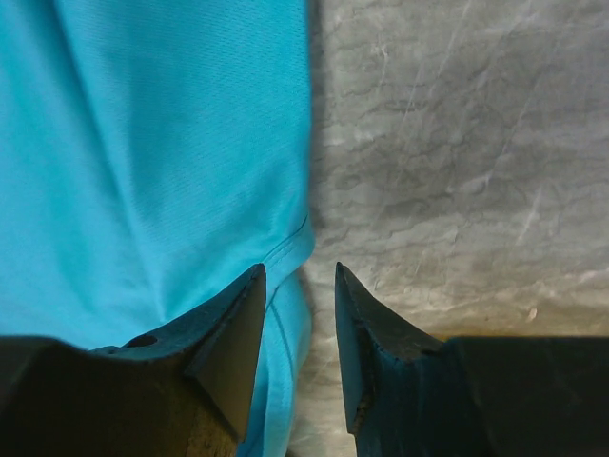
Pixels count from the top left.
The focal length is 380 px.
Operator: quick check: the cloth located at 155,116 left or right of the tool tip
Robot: Left.
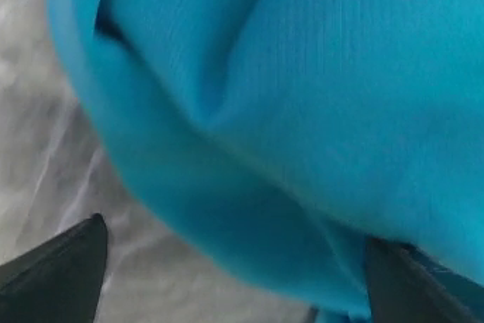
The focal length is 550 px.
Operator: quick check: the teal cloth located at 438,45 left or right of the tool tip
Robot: Right.
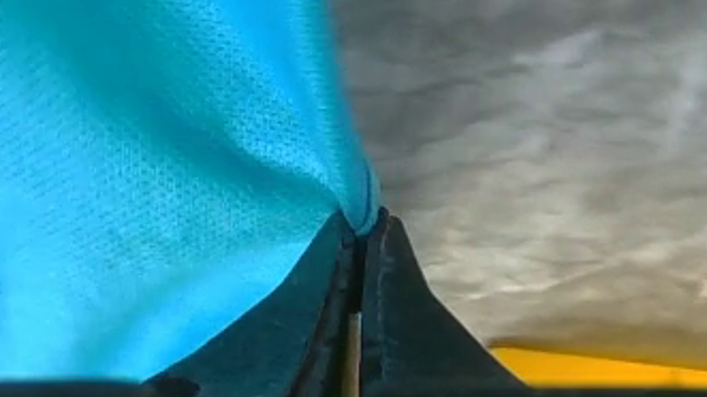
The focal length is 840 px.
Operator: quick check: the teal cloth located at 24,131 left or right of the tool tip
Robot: Left.
